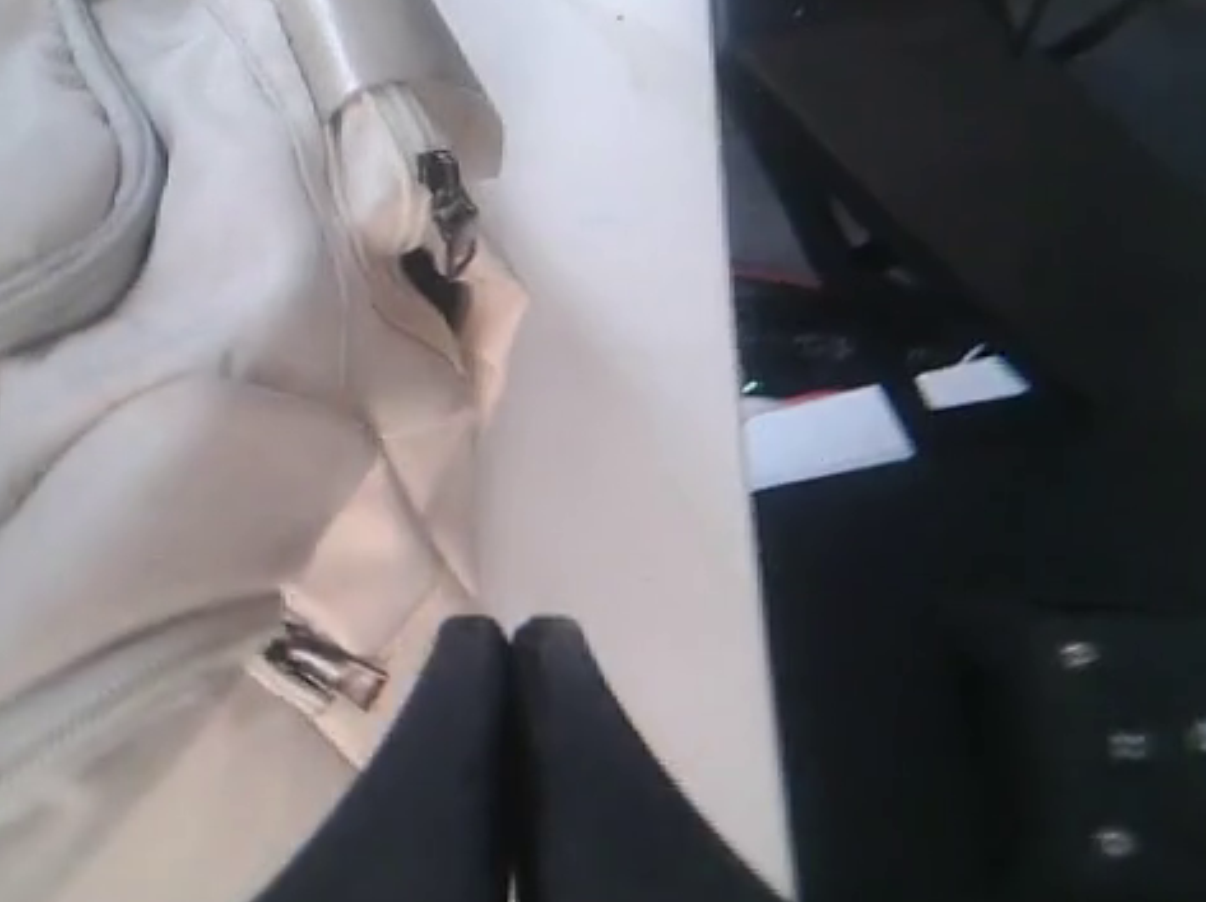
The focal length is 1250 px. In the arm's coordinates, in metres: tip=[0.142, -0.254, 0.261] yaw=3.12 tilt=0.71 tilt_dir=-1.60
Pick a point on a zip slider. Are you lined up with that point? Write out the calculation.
Zip slider: pixel (299, 653)
Where the gripper would land if it went straight down: (488, 790)
Error right in the image: about -0.047 m
Error up in the image: about 0.030 m
Image right, in the arm's axes = (cos(yaw), sin(yaw)) = (cos(3.12), sin(3.12)) = (-1.000, 0.022)
Image up, in the arm's axes = (-sin(yaw), cos(yaw)) = (-0.022, -1.000)
Move = error right * image right + error up * image up = -0.047 * (-1.000, 0.022) + 0.030 * (-0.022, -1.000) = (0.046, -0.031) m
Goal = tip + move = (0.142, -0.254) + (0.046, -0.031) = (0.188, -0.285) m
Length of the move = sqrt(0.046^2 + (-0.031)^2) = 0.055 m
Lined up (within 0.02 m)? 0.055 >= 0.02, so no
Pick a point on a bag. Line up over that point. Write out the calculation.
Bag: pixel (95, 322)
Where the gripper would land if it went straight down: (488, 790)
Error right in the image: about -0.091 m
Error up in the image: about 0.099 m
Image right, in the arm's axes = (cos(yaw), sin(yaw)) = (cos(3.12), sin(3.12)) = (-1.000, 0.022)
Image up, in the arm's axes = (-sin(yaw), cos(yaw)) = (-0.022, -1.000)
Move = error right * image right + error up * image up = -0.091 * (-1.000, 0.022) + 0.099 * (-0.022, -1.000) = (0.089, -0.101) m
Goal = tip + move = (0.142, -0.254) + (0.089, -0.101) = (0.231, -0.355) m
Length of the move = sqrt(0.089^2 + (-0.101)^2) = 0.135 m
Lined up already (within 0.02 m)? 0.135 >= 0.02, so no
